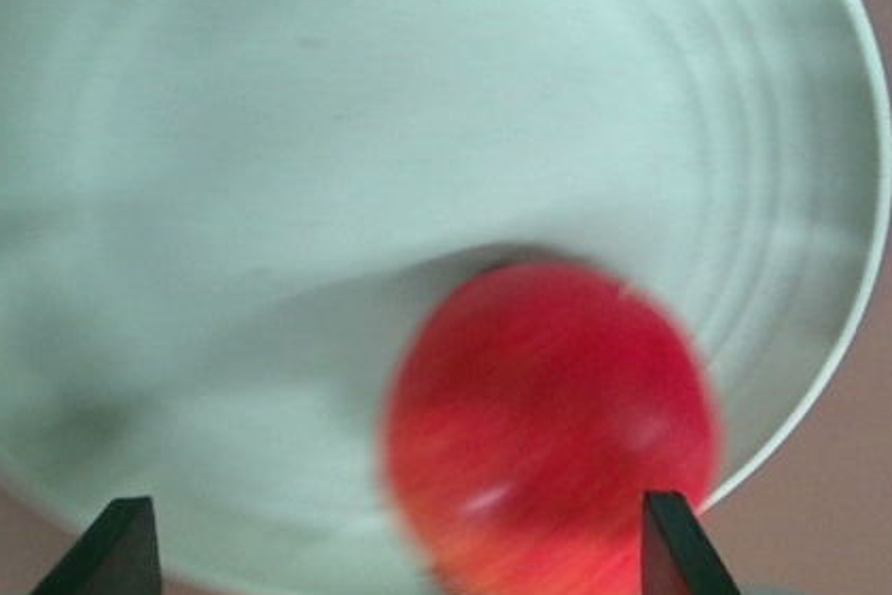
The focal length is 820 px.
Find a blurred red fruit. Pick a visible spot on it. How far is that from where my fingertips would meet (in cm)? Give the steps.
Where the fingertips would meet: pixel (400, 511), depth ≈ 16.4 cm
Blurred red fruit: pixel (547, 437), depth ≈ 16.5 cm
Ahead = object depth - fingertip depth = 16.5 - 16.4 = 0.1 cm
Right of the fingertips ≈ 3.0 cm
Down from the fingertips ≈ -1.5 cm
Total distance = √(ahead² + right² + down²) = √(0.1² + 3.0² + (-1.5)²) = 3.4 cm
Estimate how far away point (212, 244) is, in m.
0.206
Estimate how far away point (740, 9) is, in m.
0.178
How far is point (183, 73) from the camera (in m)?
0.186
